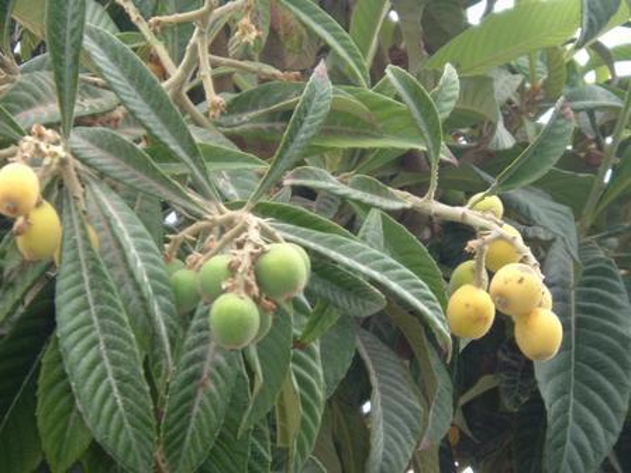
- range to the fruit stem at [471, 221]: 1.40 m
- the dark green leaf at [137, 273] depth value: 1.19 m
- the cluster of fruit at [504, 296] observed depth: 1.33 m
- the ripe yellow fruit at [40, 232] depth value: 1.19 m
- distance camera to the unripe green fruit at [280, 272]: 1.16 m
